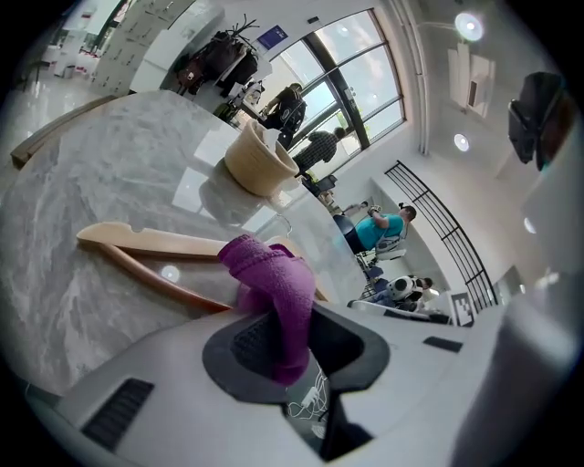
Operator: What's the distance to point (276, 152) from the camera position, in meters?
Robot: about 0.356 meters
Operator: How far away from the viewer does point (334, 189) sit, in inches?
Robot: about 174.0 inches
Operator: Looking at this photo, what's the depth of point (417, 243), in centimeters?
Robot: about 351.0 centimeters
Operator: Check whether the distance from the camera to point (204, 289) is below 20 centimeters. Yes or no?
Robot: yes
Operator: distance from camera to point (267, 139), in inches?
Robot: about 10.7 inches
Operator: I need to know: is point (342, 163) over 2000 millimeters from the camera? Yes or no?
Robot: yes
